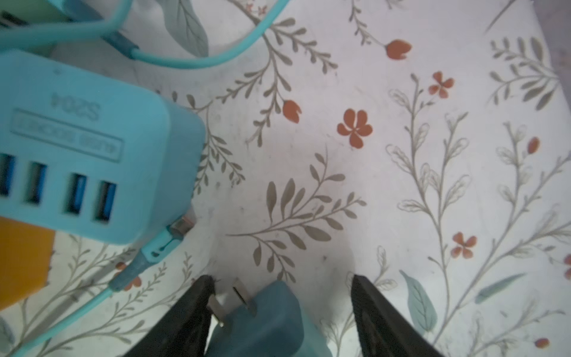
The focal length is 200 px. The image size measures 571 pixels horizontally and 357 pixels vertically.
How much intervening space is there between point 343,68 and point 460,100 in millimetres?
60

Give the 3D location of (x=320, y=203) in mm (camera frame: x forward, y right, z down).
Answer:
(98, 18, 13)

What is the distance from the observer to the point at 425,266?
10.3 centimetres

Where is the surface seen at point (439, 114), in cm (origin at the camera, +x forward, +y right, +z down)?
(9.8, 7.7, -2.7)

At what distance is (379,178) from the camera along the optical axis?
0.324 ft

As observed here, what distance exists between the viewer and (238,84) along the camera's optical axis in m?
0.093

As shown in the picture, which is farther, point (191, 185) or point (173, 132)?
point (191, 185)

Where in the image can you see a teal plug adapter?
(272, 324)

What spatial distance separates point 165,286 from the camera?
9.8 cm

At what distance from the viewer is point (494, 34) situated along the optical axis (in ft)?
0.315

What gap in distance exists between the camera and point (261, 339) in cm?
7.4

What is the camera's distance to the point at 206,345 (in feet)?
0.297

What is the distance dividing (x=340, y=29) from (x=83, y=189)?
12.0 centimetres

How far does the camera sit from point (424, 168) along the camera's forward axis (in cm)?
9.9

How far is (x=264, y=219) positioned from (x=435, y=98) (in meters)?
0.100

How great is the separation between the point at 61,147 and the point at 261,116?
7.0 cm

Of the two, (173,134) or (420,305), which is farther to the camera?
(420,305)
